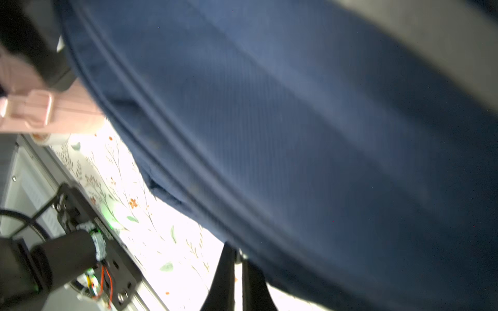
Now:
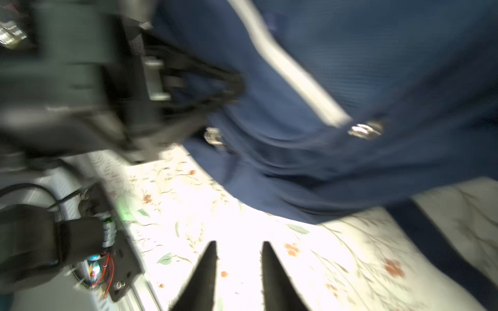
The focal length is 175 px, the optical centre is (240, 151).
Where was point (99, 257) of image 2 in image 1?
[93, 270]
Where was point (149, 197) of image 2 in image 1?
[133, 201]
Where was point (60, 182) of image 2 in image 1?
[31, 188]
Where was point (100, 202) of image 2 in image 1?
[79, 211]
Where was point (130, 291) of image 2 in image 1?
[135, 300]
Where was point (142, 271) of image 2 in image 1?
[142, 279]
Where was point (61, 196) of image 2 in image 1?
[36, 208]
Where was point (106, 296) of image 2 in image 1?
[111, 307]
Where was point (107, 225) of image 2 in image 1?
[93, 237]
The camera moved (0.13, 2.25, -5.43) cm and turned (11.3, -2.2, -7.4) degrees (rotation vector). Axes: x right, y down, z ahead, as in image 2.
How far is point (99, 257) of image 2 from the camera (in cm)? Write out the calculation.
Match in image 1: (93, 270)
Lens distortion: small, but non-square pixels can throw off triangulation
Estimated depth ~ 29.5 cm
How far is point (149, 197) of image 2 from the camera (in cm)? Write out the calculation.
Match in image 1: (133, 201)
Lens distortion: small
Corrected for the turn = (133, 201) rotated by (-11.3, 2.2, 7.4) degrees = (127, 224)
Shift in y = 224 - 197 = 27 px
Pixels from centre = 224 - 151 = 73 px
Depth = (focal length * move down - pixels from centre * move ahead) / shift = (175 * 2.25 - 73 * (-5.43)) / 27 = (393.75 - (-396.39)) / 27 = 790.14 / 27 = 29.3 cm
